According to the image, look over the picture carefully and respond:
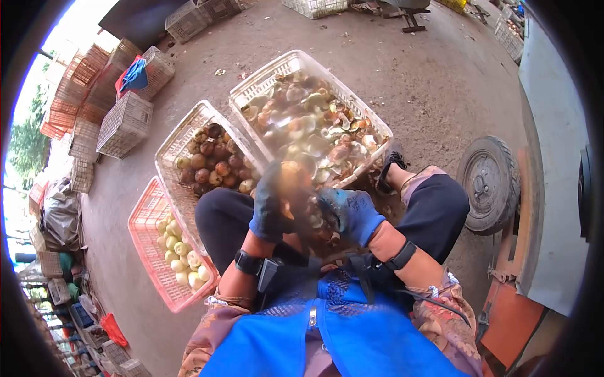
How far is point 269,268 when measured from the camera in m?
0.31

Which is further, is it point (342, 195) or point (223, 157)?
point (223, 157)

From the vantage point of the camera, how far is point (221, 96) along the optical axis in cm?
92.6

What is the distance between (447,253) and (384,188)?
0.41 m

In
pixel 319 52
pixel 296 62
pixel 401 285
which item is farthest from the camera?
pixel 319 52

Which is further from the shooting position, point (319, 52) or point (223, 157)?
point (319, 52)

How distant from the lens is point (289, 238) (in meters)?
0.64

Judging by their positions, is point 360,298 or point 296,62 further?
point 296,62

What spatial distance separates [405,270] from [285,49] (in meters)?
1.18

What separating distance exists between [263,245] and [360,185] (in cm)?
53.5

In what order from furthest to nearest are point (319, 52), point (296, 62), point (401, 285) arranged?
point (319, 52)
point (296, 62)
point (401, 285)

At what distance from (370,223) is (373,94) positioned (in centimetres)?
73.2

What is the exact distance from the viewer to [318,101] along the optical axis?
0.60 meters

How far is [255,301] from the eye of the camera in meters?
0.35

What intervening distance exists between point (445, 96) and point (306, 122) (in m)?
0.78

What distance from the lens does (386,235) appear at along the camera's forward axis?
31.0 cm

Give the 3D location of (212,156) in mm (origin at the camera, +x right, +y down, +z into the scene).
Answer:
(-365, -154, 752)

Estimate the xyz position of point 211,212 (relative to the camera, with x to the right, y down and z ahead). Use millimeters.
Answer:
(-170, 40, 352)

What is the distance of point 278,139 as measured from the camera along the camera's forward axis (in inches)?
24.16

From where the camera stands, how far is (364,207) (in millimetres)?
323

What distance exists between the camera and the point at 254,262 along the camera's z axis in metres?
0.33

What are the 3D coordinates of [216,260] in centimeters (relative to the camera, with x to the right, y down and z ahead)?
(-18.2, 15.1, 38.2)

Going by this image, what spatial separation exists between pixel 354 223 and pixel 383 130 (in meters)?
0.34
